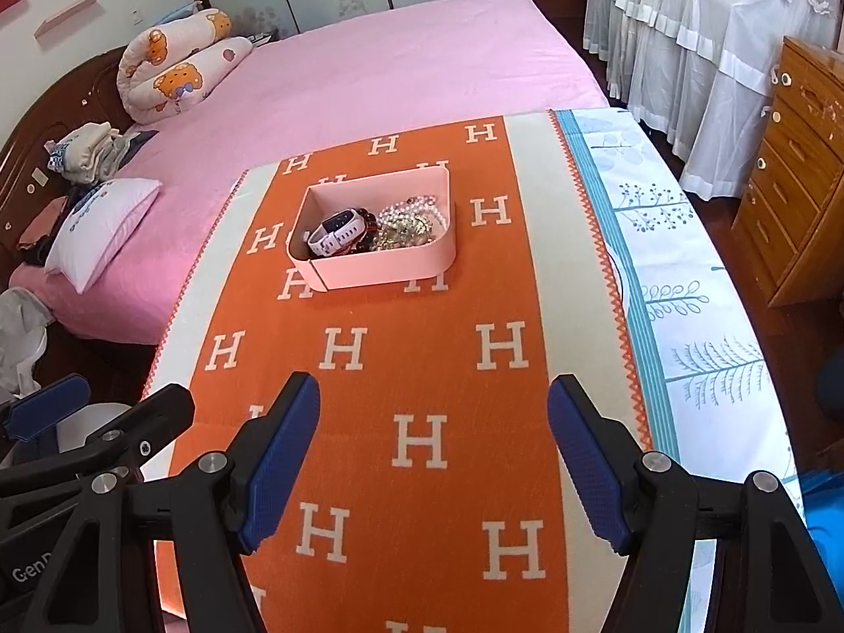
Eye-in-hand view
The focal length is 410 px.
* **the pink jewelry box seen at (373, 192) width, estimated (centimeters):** 22
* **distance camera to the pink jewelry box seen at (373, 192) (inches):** 23
